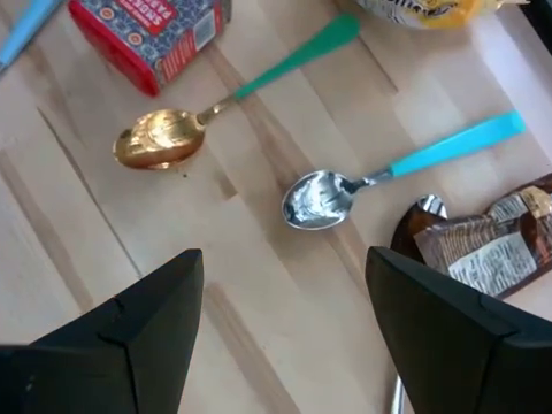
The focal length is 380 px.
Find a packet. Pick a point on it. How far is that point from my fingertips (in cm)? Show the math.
Where the fingertips would meet: at (293, 268), depth ≈ 10.9 cm
Packet: at (497, 247), depth ≈ 26.5 cm
Forward = object depth - fingertip depth = 26.5 - 10.9 = 15.6 cm
Right of the fingertips ≈ 16.1 cm
Down from the fingertips ≈ 1.2 cm
Total distance = √(forward² + right² + down²) = √(15.6² + 16.1² + 1.2²) = 22.5 cm
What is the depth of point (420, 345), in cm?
8.5
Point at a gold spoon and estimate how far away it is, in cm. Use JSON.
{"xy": [165, 137], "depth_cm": 24.0}
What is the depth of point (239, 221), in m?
0.263
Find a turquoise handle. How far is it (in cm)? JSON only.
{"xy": [503, 127], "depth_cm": 27.4}
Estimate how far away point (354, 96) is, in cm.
27.9
